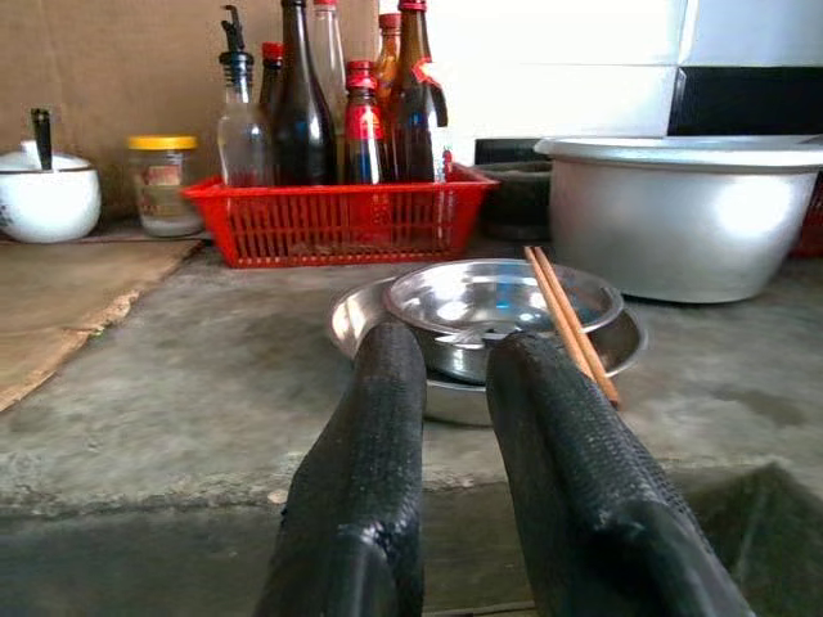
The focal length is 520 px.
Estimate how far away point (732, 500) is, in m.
0.248
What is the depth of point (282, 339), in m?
0.373
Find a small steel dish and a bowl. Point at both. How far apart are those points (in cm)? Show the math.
Small steel dish: at (461, 307), depth ≈ 37.1 cm
Bowl: at (46, 206), depth ≈ 60.6 cm
Difference across the image ≈ 47.6 cm
Depth difference = 60.6 - 37.1 = 23.5 cm
Total distance = √(difference across the image² + depth difference²) = √(47.6² + 23.5²) = 53.1 cm
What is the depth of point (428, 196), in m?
0.526
